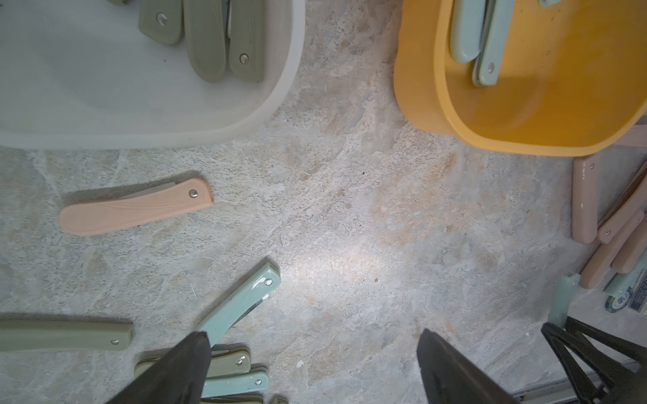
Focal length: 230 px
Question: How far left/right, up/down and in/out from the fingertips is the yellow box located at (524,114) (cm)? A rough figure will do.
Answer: Right 18 cm, up 7 cm, forward 15 cm

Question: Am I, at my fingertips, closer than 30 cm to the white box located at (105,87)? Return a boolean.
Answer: True

